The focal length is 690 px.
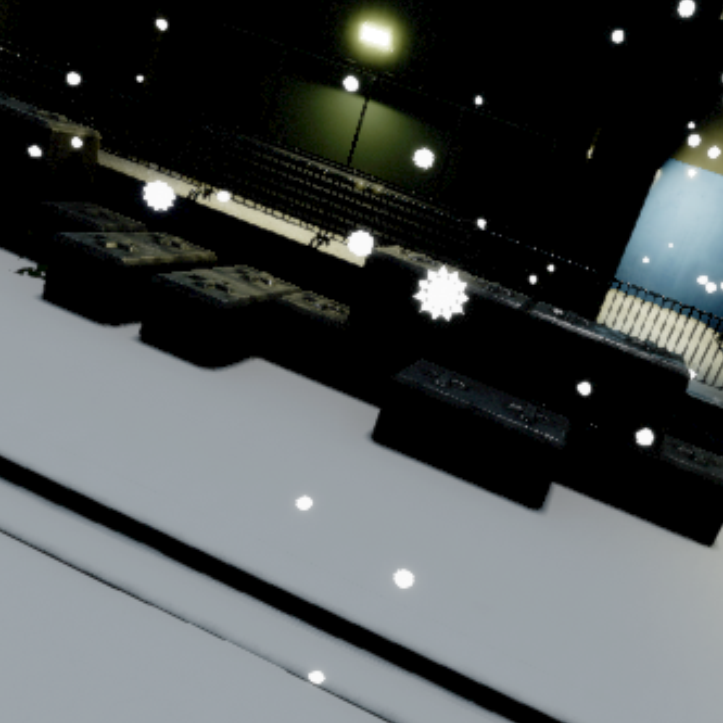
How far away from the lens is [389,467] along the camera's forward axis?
7.12 meters

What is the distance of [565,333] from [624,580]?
109 inches

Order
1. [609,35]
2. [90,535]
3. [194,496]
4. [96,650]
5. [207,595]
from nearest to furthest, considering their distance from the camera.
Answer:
[96,650] → [207,595] → [90,535] → [194,496] → [609,35]

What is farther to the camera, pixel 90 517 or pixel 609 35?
pixel 609 35

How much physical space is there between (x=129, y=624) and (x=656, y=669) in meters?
3.80

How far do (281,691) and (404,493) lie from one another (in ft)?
8.47

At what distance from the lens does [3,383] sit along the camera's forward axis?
6.63 meters

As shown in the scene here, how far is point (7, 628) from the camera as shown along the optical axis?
4392 mm

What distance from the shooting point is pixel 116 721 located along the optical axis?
3.94 metres

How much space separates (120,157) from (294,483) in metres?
6.55

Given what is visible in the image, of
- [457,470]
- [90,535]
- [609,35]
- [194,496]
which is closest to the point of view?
[90,535]

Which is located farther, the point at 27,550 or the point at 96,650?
the point at 27,550

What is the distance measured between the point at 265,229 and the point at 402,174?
2.44 meters

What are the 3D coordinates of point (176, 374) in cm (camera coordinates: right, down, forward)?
(-192, 15, 787)

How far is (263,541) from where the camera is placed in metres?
5.31

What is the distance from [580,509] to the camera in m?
7.47

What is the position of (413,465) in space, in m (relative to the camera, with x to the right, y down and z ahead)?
(0.59, 1.11, 7.33)

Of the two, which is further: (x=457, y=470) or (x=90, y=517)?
(x=457, y=470)

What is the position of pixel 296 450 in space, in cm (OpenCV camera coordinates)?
(-58, 88, 693)

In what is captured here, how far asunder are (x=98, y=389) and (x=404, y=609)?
3.74 m

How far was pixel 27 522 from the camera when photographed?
17.1ft

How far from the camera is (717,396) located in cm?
856

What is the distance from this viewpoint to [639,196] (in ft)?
30.5
